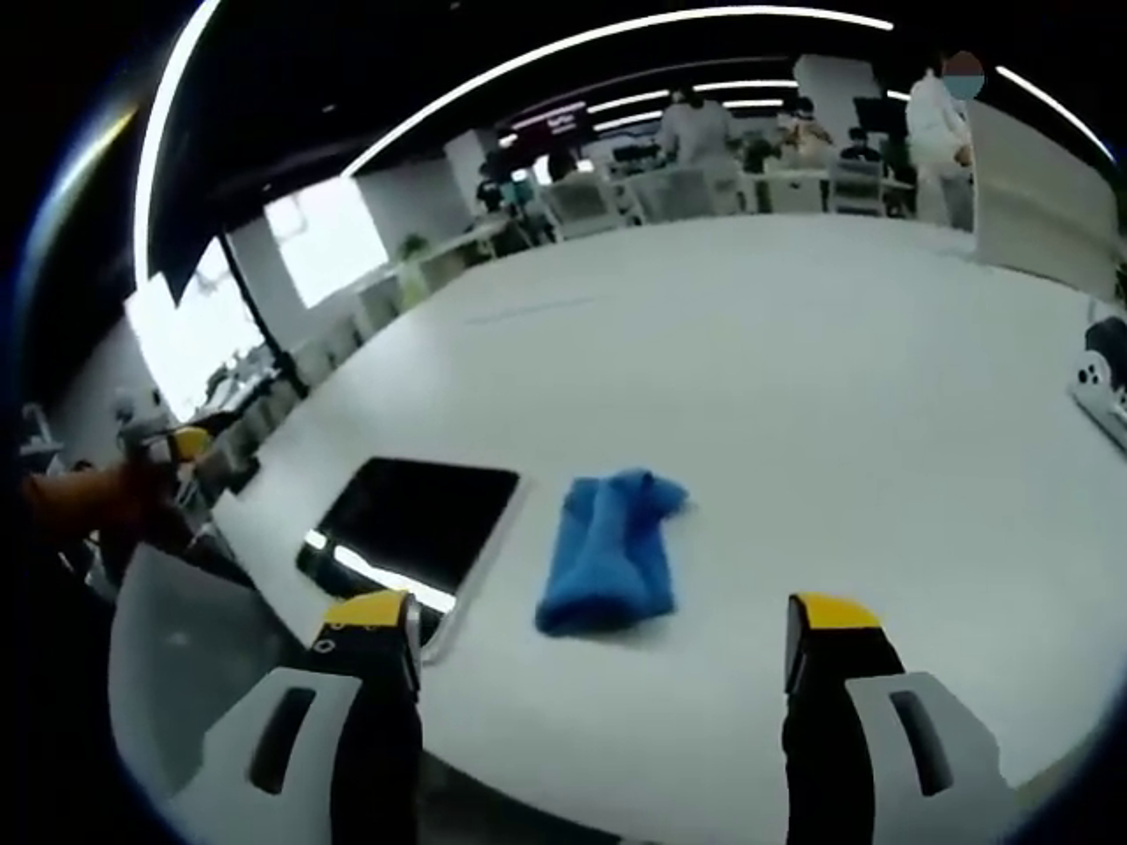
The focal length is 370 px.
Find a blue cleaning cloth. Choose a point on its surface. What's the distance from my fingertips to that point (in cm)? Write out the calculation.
Where the fingertips would meet: pixel (614, 581), depth ≈ 12.8 cm
Blue cleaning cloth: pixel (608, 580), depth ≈ 16.0 cm
Ahead = object depth - fingertip depth = 16.0 - 12.8 = 3.2 cm
Right of the fingertips ≈ 0.0 cm
Down from the fingertips ≈ 1.3 cm
Distance = sqrt(ahead^2 + right^2 + down^2) = sqrt(3.2^2 + 0.0^2 + 1.3^2) = 3.5 cm
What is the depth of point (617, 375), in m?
0.366
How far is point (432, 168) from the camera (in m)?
4.954
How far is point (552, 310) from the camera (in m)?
0.581
